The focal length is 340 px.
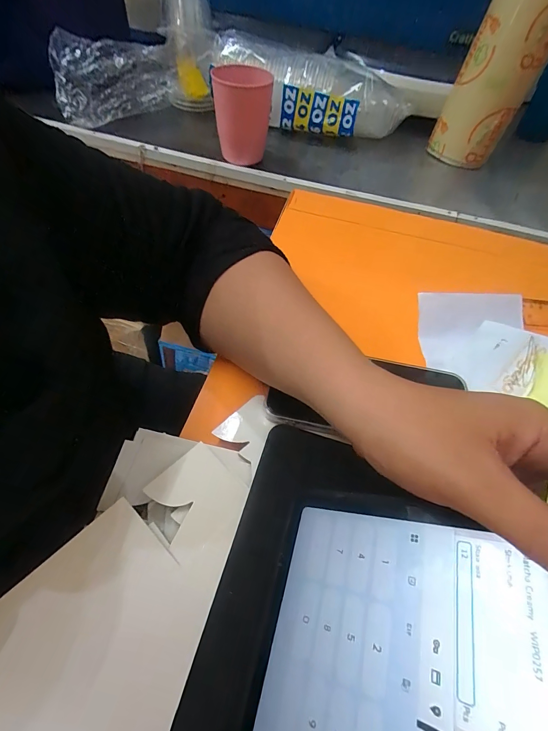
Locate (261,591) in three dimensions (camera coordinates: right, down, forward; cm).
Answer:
(-0.7, 13.4, 20.2)

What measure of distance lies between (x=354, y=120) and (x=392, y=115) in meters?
0.05

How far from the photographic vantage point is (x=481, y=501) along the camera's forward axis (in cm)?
13.0

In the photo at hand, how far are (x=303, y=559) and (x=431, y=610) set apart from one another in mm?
72

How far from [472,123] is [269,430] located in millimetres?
522

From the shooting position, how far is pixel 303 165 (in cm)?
49.5

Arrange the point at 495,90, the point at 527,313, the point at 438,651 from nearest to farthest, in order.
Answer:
1. the point at 438,651
2. the point at 527,313
3. the point at 495,90

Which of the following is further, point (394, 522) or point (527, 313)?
point (527, 313)

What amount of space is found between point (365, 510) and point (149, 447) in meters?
0.16

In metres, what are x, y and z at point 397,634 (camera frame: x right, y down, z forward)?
(0.056, 0.121, 0.153)

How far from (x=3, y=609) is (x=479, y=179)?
0.67 meters

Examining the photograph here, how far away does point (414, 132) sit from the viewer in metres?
0.56

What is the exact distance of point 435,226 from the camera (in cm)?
42.1

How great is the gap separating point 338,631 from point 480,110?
0.61 metres

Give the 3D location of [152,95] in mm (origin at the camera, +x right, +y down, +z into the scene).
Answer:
(-186, -413, 520)

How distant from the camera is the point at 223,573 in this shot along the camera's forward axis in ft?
0.69

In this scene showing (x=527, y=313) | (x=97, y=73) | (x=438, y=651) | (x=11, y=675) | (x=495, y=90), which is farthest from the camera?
(x=97, y=73)

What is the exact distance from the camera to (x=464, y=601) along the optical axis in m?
0.15

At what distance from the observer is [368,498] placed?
0.20 m

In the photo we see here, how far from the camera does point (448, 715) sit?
5.09 inches

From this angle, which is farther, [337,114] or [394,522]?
[337,114]

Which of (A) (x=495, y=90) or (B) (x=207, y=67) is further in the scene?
(B) (x=207, y=67)

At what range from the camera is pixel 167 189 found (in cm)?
27.6
